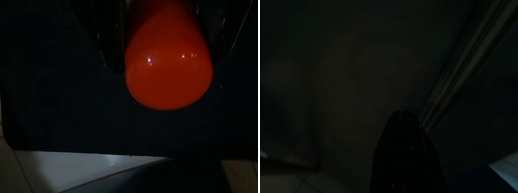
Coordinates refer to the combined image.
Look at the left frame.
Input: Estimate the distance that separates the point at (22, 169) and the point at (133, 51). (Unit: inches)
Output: ~31.0 in.
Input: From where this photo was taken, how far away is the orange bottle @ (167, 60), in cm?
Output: ~7.2 cm.
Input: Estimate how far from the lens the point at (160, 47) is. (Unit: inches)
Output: ~2.9 in.
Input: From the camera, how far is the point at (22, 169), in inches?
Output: ~30.4 in.
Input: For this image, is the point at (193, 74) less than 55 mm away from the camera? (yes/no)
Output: No.
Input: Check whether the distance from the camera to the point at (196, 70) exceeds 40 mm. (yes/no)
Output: Yes.
